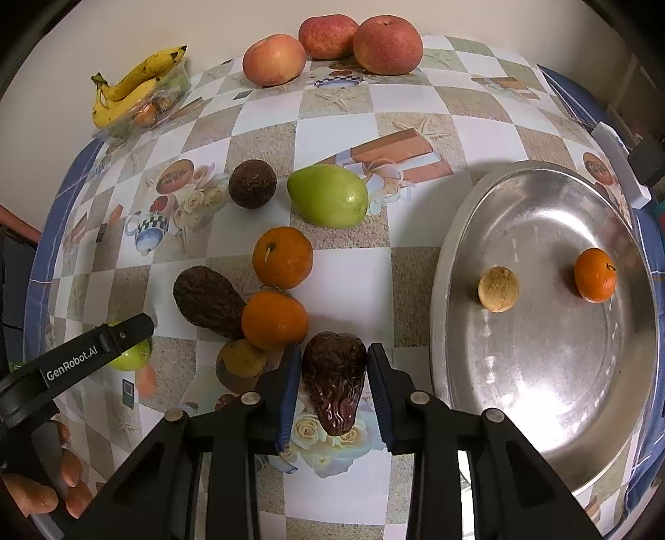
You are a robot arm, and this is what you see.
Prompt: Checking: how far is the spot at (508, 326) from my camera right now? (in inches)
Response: 5.1

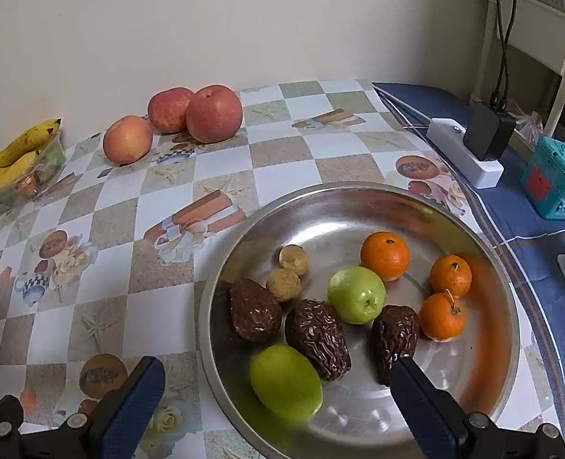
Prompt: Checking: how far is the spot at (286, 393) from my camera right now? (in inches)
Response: 5.8

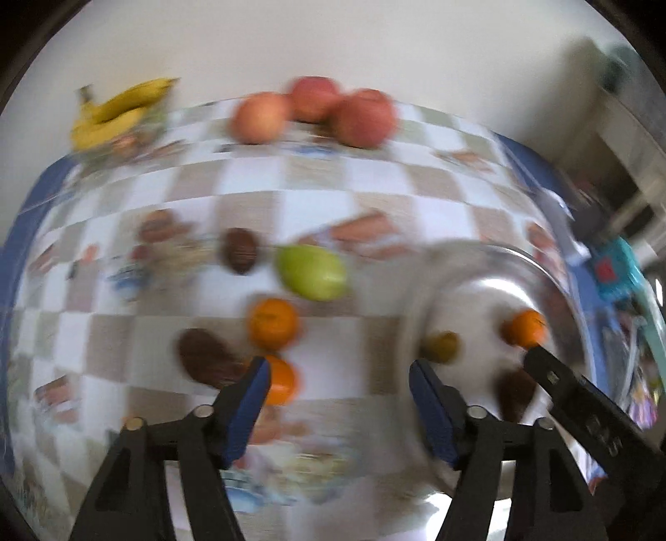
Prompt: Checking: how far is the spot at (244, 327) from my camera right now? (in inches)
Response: 7.3

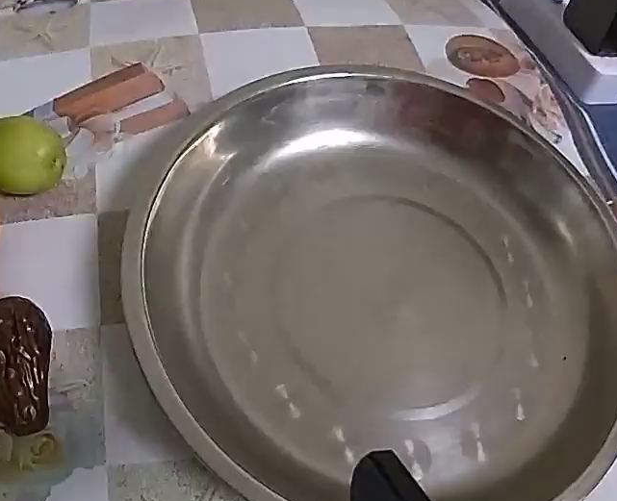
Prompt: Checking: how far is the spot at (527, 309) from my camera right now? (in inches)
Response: 10.9

